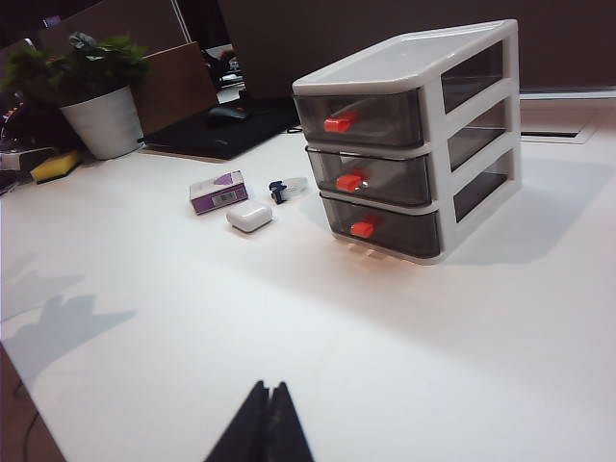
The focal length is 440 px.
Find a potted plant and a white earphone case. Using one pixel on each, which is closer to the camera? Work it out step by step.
Potted plant: at (96, 95), depth: about 96.7 cm
White earphone case: at (250, 218), depth: about 50.1 cm
Comparison: 50.1 < 96.7
Answer: white earphone case
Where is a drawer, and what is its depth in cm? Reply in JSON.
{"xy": [415, 134], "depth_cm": 31.4}
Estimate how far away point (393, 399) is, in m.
0.263
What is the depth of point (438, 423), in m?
0.243
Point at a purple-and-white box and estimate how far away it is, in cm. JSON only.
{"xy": [217, 191], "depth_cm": 58.3}
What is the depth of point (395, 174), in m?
0.343
